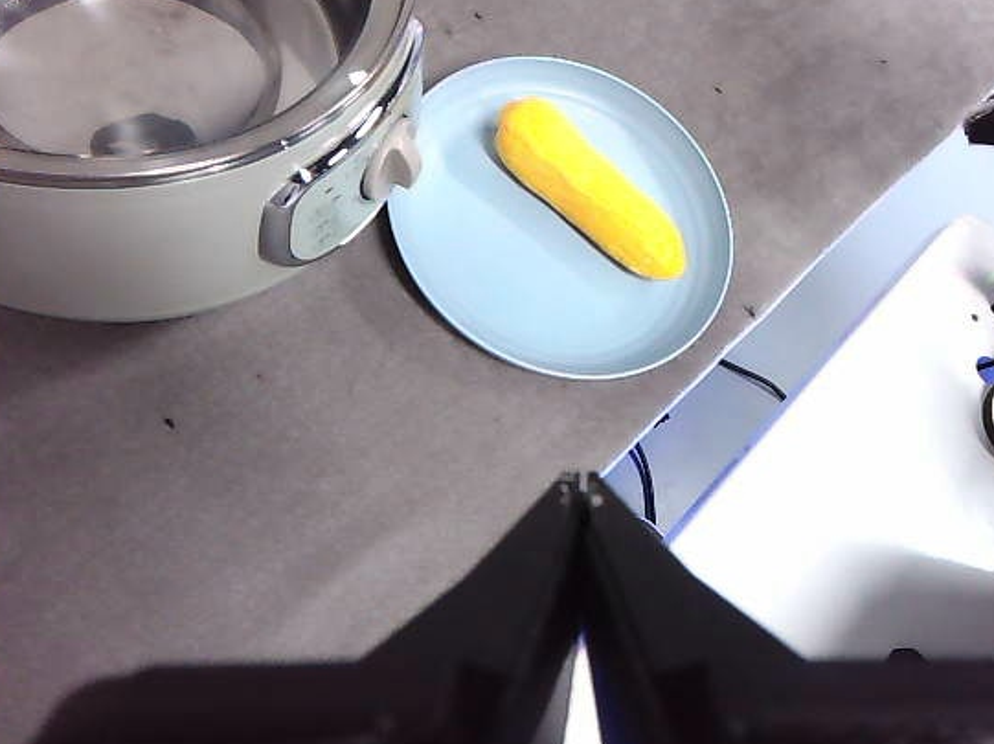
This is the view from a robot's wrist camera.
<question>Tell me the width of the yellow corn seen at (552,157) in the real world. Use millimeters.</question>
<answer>38 mm.</answer>
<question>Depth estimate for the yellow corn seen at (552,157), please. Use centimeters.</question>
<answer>45.0 cm.</answer>
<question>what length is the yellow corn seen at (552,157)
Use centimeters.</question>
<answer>13.1 cm.</answer>
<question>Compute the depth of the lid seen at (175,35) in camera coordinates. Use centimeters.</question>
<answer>41.3 cm.</answer>
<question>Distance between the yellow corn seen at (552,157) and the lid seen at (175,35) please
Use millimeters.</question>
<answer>195 mm.</answer>
